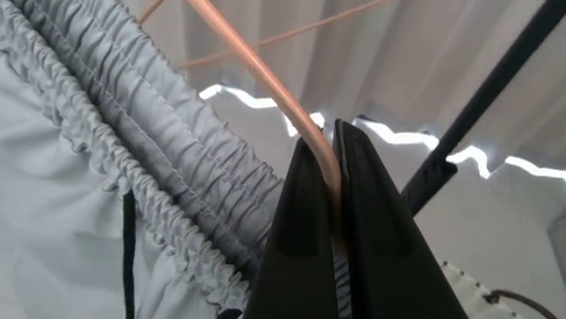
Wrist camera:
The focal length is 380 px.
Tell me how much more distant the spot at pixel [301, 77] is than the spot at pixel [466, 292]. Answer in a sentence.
Relative to the spot at pixel [466, 292], the spot at pixel [301, 77] is further back by 502 millimetres.
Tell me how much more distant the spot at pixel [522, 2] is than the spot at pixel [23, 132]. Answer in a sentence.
Relative to the spot at pixel [23, 132], the spot at pixel [522, 2] is further back by 704 millimetres.
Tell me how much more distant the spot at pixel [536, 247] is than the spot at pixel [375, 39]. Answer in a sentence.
Relative to the spot at pixel [375, 39], the spot at pixel [536, 247] is further back by 194 millimetres.
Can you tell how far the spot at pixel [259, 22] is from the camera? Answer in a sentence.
From the lens, the spot at pixel [259, 22] is about 1105 millimetres away.
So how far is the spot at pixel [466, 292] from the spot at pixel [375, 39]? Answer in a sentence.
The distance from the spot at pixel [466, 292] to the spot at pixel [375, 39] is 699 millimetres.
